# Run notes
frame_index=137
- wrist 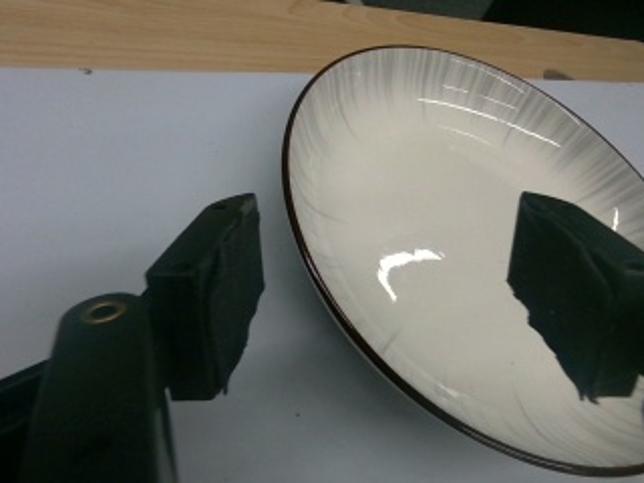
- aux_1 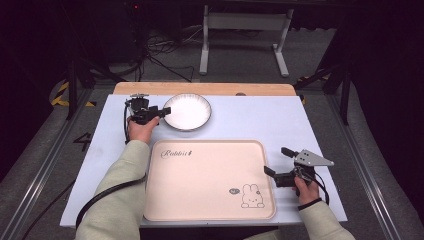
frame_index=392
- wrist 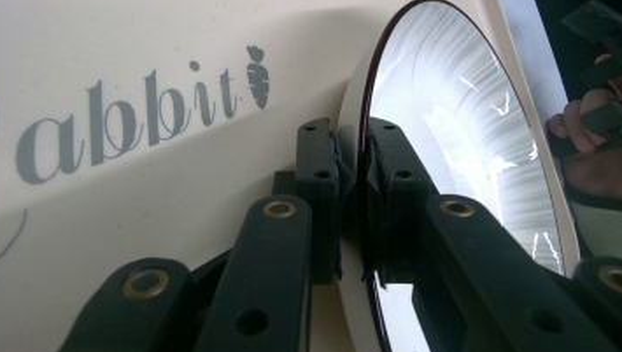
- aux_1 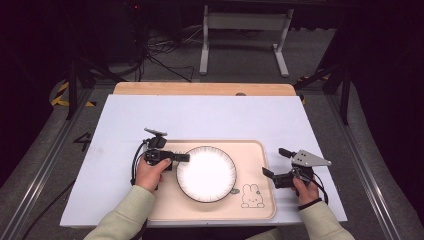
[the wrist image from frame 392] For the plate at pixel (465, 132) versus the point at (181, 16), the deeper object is the plate at pixel (465, 132).
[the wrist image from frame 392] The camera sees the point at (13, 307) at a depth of 7.0 centimeters.
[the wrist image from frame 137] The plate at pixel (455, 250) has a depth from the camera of 18.2 centimeters.
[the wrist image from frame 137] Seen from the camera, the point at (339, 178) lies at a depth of 17.7 centimeters.
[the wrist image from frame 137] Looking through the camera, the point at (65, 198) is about 14.3 centimeters away.
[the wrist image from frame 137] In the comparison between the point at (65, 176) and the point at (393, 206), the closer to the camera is the point at (65, 176).
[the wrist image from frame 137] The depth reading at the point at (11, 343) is 11.6 centimeters.
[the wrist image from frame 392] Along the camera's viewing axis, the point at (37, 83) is 7.9 centimeters out.
